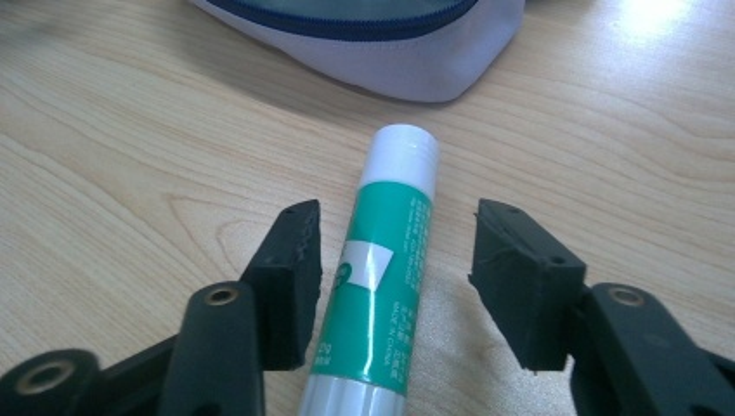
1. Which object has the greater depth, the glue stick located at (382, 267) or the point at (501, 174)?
The point at (501, 174).
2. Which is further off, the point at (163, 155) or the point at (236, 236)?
The point at (163, 155).
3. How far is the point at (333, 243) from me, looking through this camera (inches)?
5.3 inches.
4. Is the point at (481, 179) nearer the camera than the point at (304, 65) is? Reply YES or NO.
YES.
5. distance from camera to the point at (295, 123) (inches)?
6.8 inches.
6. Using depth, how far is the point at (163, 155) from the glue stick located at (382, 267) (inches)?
4.9 inches.
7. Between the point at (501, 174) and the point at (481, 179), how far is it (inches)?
0.3 inches.
